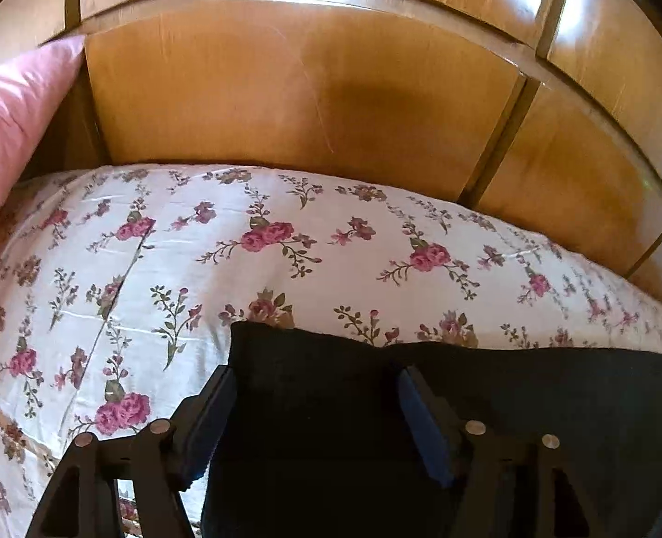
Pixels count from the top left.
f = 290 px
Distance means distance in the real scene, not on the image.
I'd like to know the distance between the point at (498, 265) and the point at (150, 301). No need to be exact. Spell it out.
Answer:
Twenty-three centimetres.
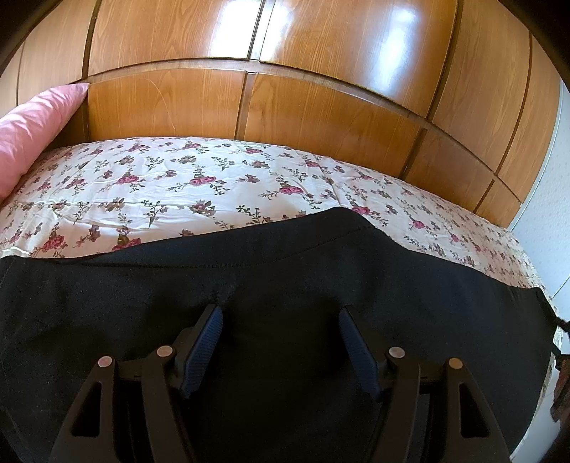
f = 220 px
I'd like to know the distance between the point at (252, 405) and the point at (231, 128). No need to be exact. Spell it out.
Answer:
Forty-four centimetres.
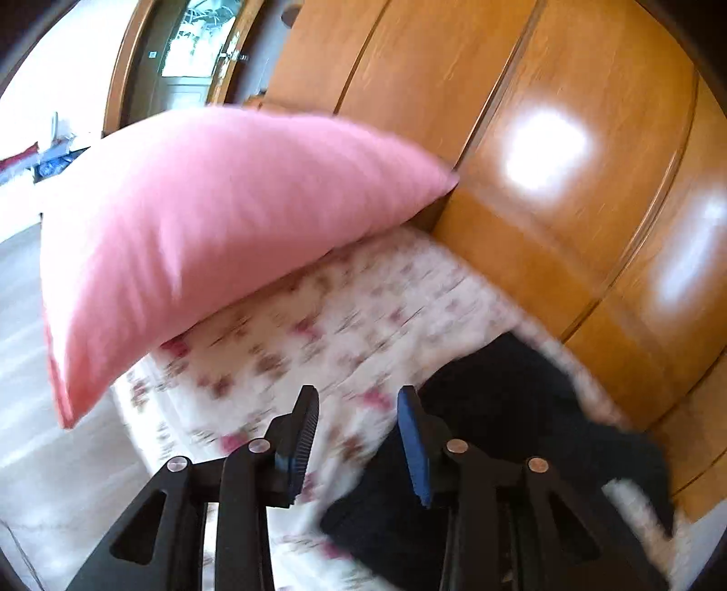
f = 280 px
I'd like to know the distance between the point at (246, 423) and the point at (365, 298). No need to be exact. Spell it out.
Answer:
Twenty-one centimetres.
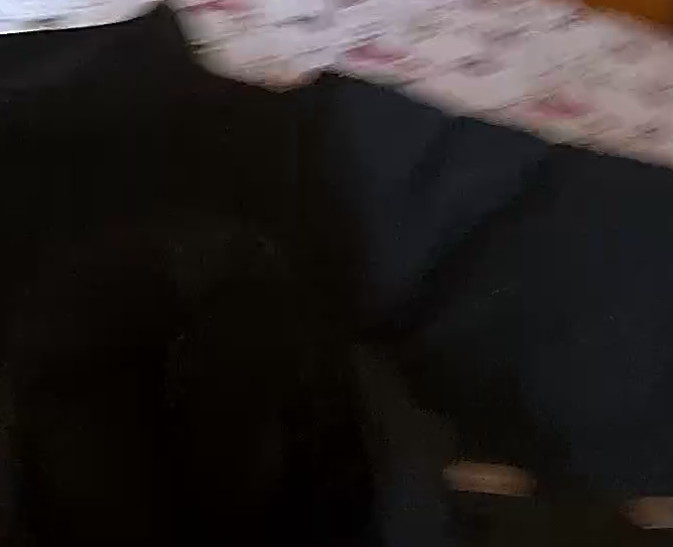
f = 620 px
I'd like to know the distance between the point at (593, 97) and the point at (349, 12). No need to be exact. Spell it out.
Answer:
Fourteen centimetres.
